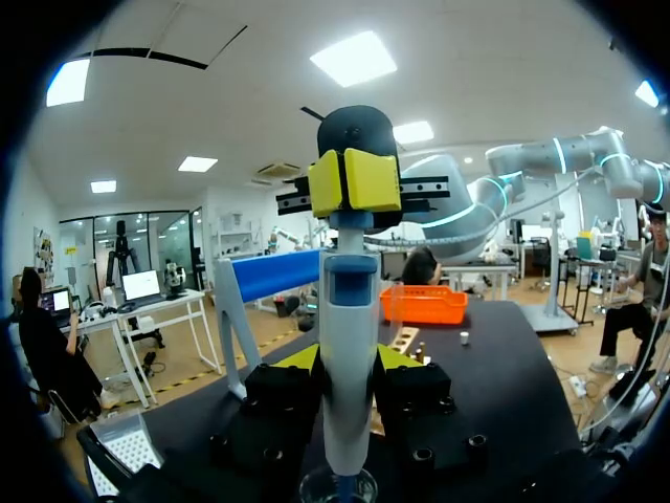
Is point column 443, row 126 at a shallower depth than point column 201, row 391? no
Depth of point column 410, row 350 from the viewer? 50cm
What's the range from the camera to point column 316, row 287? 296cm
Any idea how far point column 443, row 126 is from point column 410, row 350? 331cm
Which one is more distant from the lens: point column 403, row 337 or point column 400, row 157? point column 400, row 157
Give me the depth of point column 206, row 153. 267cm
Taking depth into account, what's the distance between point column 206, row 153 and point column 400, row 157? 332cm
